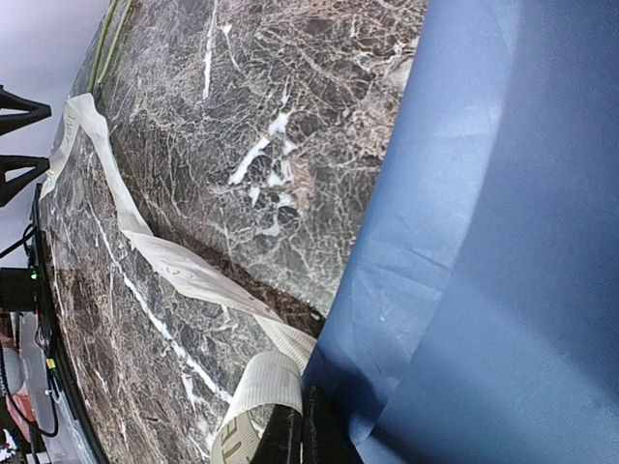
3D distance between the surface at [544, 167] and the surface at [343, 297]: 0.065 meters
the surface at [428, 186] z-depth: 0.081 meters
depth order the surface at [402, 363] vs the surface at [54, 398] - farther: the surface at [54, 398]
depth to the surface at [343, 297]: 0.096 meters
